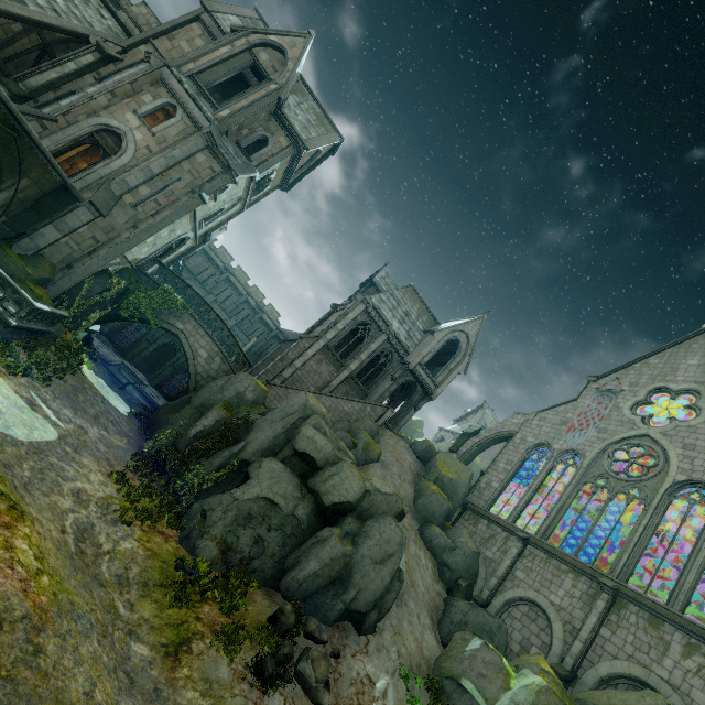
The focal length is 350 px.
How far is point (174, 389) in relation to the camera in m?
45.5

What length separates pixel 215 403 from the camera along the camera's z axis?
20.7 metres

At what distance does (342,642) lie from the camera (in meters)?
12.0

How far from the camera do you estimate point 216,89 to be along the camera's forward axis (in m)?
26.8

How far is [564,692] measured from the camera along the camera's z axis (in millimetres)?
12680

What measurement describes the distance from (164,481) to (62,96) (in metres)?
20.9

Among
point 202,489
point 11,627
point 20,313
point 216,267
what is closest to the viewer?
point 11,627

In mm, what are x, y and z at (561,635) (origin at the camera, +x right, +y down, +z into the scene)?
(9706, 13138, 16391)

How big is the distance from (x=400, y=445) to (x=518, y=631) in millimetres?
12309

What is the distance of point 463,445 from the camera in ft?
104

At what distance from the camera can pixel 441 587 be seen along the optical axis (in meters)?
18.7

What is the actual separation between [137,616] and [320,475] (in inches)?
306

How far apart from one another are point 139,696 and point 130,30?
3174 cm

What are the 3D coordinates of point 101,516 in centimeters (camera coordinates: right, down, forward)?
(-782, 510, 1100)

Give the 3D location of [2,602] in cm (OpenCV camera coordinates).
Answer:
(-579, 413, 584)

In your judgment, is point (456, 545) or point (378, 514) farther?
point (456, 545)

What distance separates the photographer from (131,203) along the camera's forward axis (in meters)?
18.6

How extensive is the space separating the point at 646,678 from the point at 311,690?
1351cm

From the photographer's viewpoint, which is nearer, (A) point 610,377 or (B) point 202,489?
(B) point 202,489

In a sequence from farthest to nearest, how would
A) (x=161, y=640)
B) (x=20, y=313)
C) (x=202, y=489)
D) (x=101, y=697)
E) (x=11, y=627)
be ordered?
(x=202, y=489)
(x=20, y=313)
(x=161, y=640)
(x=101, y=697)
(x=11, y=627)

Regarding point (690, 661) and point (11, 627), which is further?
point (690, 661)

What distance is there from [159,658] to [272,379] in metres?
19.4

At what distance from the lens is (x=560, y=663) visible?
15461 mm
